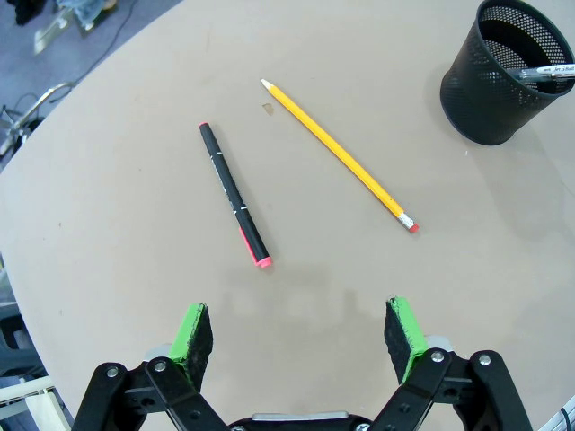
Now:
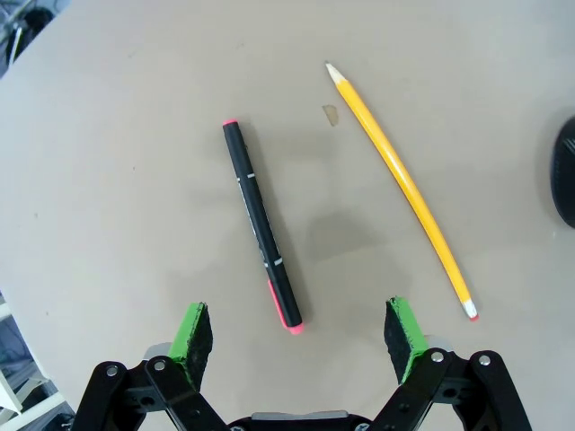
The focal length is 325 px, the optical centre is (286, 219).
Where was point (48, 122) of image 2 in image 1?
[74, 152]
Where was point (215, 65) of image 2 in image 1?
[192, 95]
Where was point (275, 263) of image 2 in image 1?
[241, 209]
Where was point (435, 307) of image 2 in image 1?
[378, 229]
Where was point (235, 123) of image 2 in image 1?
[207, 124]
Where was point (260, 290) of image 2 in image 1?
[234, 240]
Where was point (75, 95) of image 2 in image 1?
[97, 130]
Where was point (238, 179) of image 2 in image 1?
[211, 156]
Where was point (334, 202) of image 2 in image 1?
[279, 162]
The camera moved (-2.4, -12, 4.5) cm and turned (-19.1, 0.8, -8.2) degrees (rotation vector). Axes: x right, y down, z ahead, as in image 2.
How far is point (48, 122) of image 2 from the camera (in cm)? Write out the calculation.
In image 1: (74, 152)
Lens distortion: too large to triangulate
Depth by eye ~ 20.1 cm
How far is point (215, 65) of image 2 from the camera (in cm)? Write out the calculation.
In image 1: (192, 95)
Lens distortion: too large to triangulate
Depth by eye ~ 17.8 cm
